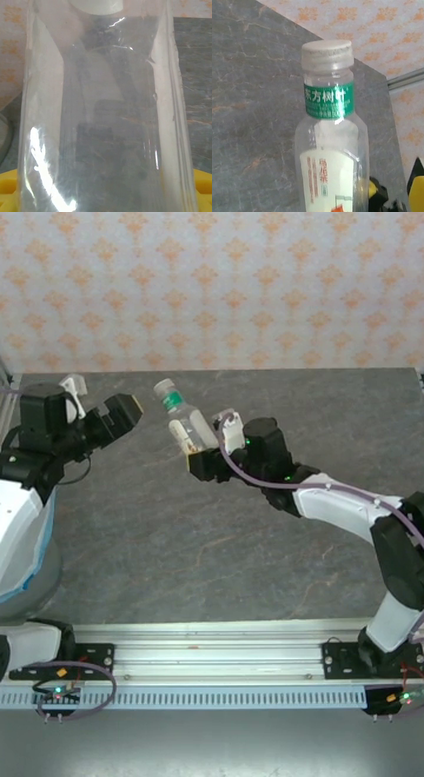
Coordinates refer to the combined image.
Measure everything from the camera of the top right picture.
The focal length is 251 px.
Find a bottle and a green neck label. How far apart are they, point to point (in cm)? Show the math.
Bottle: at (333, 158), depth ≈ 19.4 cm
Green neck label: at (328, 100), depth ≈ 19.1 cm
Difference in the image plane ≈ 4.5 cm
Depth difference = 19.4 - 19.1 = 0.3 cm
Distance = sqrt(difference in the image plane^2 + depth difference^2) = sqrt(4.5^2 + 0.3^2) = 4.5 cm
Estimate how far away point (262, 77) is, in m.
0.485
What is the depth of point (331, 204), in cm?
20.9
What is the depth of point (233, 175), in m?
0.384
